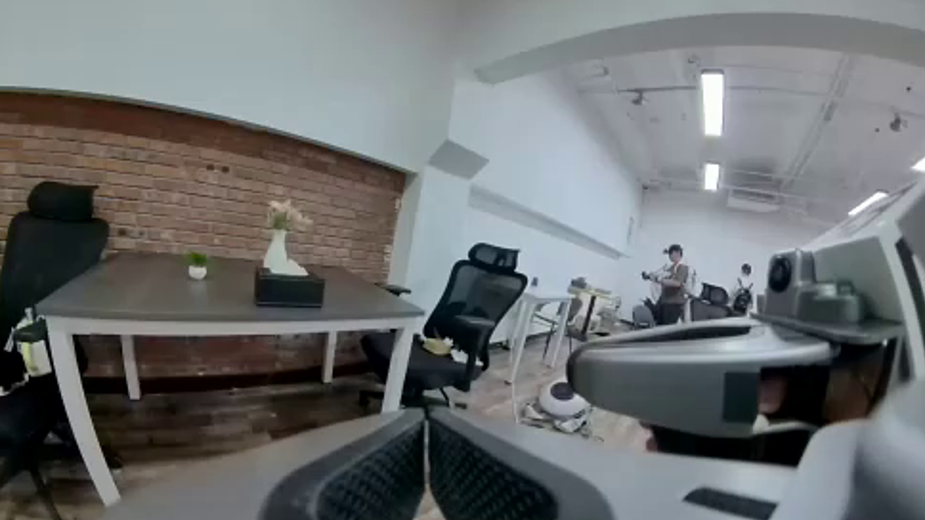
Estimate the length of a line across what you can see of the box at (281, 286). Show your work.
True size: about 21.4 cm
Edges: (254, 285), (324, 290)
Size in pixels = sqrt((324 - 254)^2 + (290 - 285)^2) = 70 px
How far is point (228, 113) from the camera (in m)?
1.037
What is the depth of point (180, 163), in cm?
104.7
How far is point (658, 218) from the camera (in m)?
4.976
